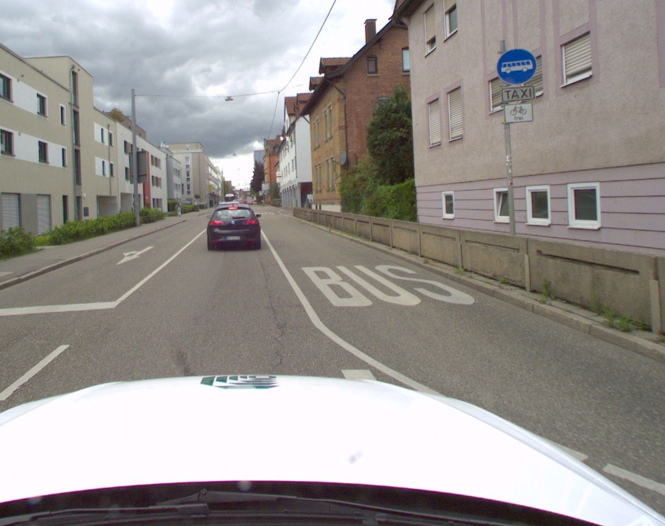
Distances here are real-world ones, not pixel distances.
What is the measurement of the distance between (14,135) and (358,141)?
19.4 meters

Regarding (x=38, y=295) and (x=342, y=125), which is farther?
(x=342, y=125)

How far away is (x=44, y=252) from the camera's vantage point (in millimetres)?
13756

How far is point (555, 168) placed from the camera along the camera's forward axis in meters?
9.74

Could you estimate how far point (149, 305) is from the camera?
6.72 metres

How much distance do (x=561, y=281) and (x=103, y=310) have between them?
6397 millimetres

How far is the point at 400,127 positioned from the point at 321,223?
20.7 feet

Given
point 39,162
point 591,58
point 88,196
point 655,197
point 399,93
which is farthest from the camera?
point 88,196

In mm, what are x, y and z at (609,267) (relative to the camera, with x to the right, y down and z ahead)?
(3117, -12, 6284)

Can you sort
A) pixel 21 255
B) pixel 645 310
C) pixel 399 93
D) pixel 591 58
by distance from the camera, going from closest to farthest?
pixel 645 310 → pixel 591 58 → pixel 21 255 → pixel 399 93

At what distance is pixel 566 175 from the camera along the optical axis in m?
9.53

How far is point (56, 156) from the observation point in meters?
26.4

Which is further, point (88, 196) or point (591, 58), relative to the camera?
point (88, 196)

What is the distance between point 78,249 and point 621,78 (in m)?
14.9

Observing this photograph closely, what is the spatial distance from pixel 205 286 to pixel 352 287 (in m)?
2.64

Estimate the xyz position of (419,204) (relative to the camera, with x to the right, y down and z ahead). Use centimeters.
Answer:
(279, -202, 1664)

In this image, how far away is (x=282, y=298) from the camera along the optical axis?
24.6ft

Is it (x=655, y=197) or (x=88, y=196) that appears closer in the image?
(x=655, y=197)

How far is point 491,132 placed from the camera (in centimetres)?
1160

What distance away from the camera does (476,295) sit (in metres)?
8.03

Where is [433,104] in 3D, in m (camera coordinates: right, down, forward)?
(3.02, -4.91, 14.90)

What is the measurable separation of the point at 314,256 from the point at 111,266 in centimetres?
542

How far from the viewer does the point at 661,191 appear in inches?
304
